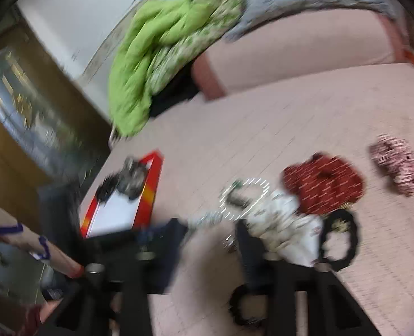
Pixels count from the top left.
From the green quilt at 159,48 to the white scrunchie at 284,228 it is 747 millimetres.
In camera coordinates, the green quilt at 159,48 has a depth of 572 millimetres.
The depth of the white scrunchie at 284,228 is 151 millimetres.
